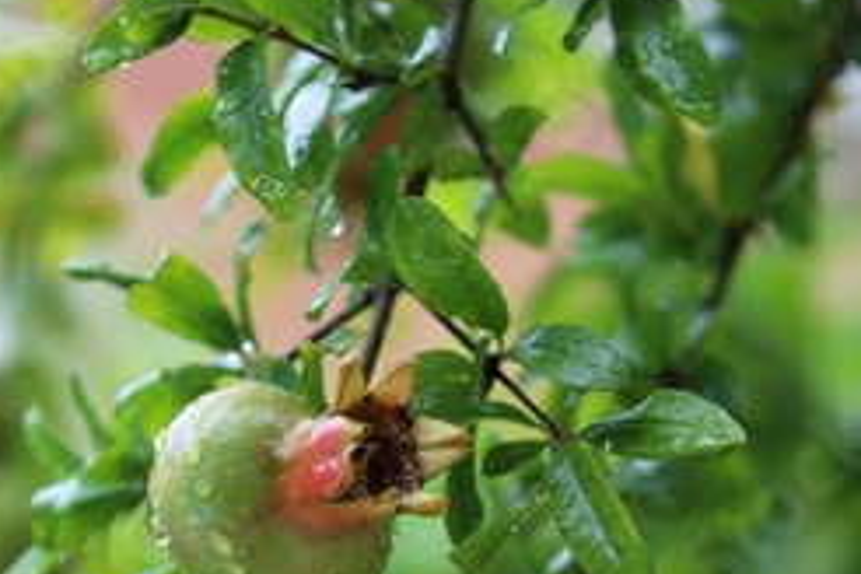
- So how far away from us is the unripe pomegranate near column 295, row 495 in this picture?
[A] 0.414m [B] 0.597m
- [B] 0.597m
